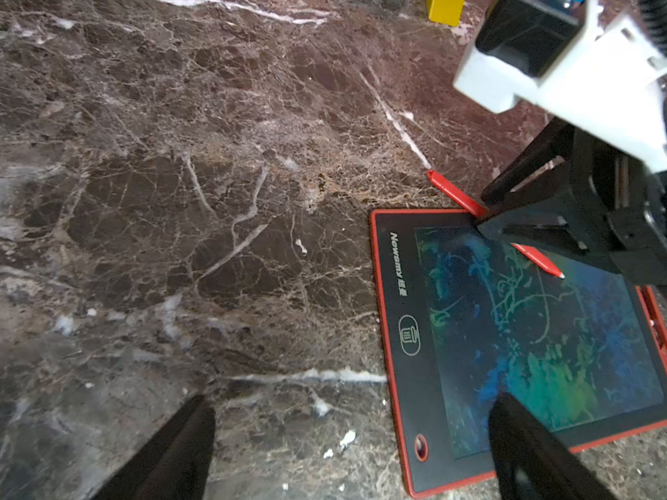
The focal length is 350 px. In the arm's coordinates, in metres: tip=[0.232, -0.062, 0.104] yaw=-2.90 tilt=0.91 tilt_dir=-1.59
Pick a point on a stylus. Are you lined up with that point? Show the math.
Stylus: pixel (439, 181)
Where the gripper would land if it went straight down: (291, 394)
Offset right in the image ≈ 0.092 m
Offset up in the image ≈ 0.122 m
Image right, in the arm's axes = (cos(yaw), sin(yaw)) = (cos(-2.90), sin(-2.90)) = (-0.971, -0.239)
Image up, in the arm's axes = (-sin(yaw), cos(yaw)) = (0.239, -0.971)
Move = offset right * image right + offset up * image up = 0.092 * (-0.971, -0.239) + 0.122 * (0.239, -0.971) = (-0.060, -0.140) m
Target = tip + move = (0.232, -0.062) + (-0.060, -0.140) = (0.172, -0.202) m
Distance to move = sqrt((-0.060)^2 + (-0.140)^2) = 0.152 m
Lined up (within 0.02 m)? 0.152 >= 0.02, so no
